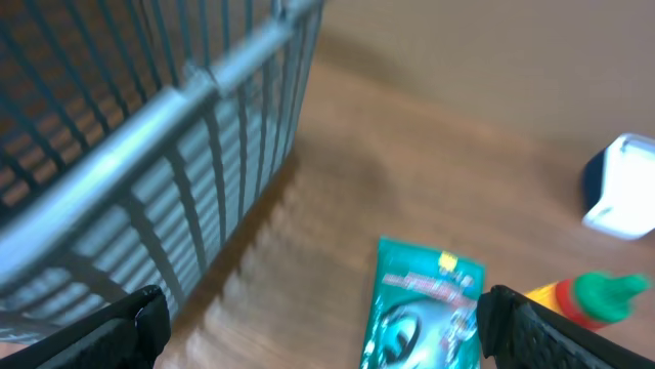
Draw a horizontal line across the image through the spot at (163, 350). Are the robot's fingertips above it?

Yes

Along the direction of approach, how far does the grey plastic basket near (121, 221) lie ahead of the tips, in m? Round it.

0.08 m

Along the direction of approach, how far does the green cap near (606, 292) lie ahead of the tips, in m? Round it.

0.13 m

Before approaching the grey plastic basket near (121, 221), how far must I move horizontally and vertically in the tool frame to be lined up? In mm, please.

Left: 108 mm / down: 22 mm

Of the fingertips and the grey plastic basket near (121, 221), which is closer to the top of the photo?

The grey plastic basket near (121, 221)

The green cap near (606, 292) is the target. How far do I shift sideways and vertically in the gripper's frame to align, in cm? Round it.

Right: 23 cm / down: 12 cm

